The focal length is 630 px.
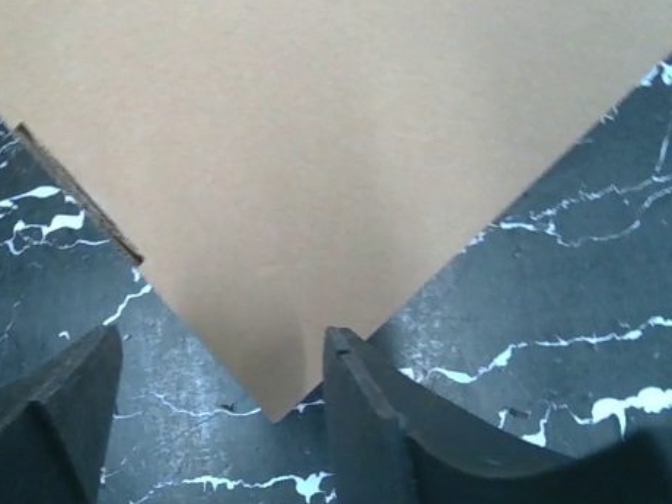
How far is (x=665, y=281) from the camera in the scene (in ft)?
0.78

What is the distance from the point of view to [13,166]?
24.8cm

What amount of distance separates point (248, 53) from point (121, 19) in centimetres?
4.1

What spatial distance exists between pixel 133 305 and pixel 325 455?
9.4 cm

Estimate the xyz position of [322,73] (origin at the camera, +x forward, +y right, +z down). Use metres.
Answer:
(0.183, -0.004, -0.051)

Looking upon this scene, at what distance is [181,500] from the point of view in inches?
9.22

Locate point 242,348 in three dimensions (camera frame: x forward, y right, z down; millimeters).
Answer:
(180, -27, 28)

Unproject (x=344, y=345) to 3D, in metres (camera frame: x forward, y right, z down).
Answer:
(0.128, 0.001, 0.019)

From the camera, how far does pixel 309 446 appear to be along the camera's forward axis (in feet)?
0.77

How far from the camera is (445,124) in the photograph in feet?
0.60

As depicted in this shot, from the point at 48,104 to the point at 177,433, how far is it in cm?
12.9

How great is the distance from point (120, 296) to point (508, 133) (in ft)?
0.50

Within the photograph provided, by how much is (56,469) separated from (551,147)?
0.484 ft

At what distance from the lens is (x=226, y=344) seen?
0.590 ft

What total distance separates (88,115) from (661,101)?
19.9 centimetres

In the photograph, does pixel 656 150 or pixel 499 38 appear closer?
pixel 499 38

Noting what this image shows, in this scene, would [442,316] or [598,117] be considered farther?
[442,316]

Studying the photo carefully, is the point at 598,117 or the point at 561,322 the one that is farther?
the point at 561,322

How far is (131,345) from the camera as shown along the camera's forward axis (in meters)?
0.24

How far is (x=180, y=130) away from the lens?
0.18 meters

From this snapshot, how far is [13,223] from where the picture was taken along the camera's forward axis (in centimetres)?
24.6
